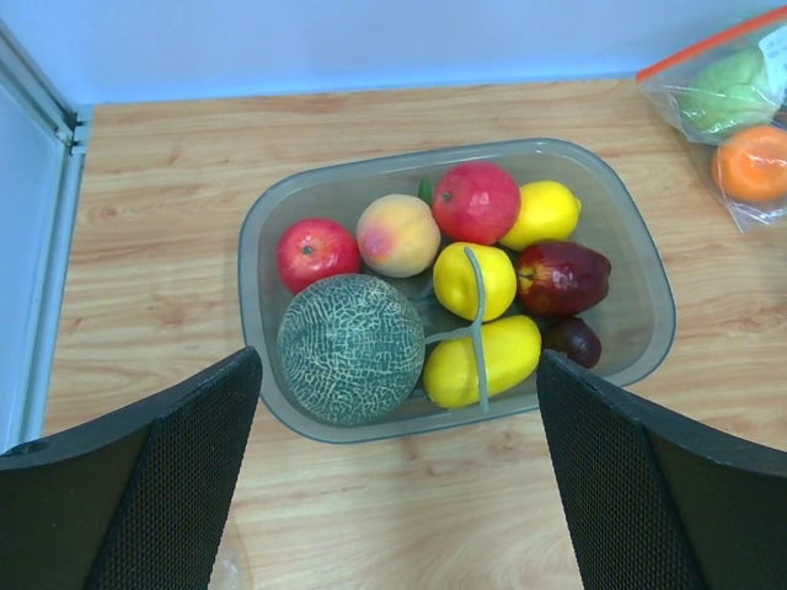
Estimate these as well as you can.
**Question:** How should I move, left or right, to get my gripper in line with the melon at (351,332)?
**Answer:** left

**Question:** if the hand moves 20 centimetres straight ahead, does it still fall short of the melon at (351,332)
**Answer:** no

